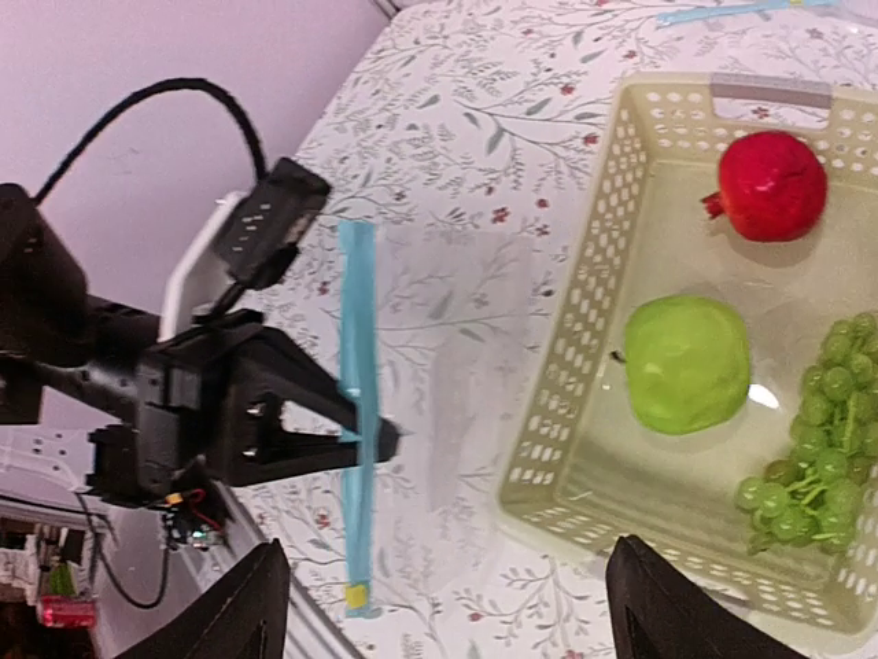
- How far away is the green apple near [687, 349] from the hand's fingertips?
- I'd put it at 7.0 inches.
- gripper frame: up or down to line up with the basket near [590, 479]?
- Move the gripper down.
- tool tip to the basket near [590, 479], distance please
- It's 8.5 inches.
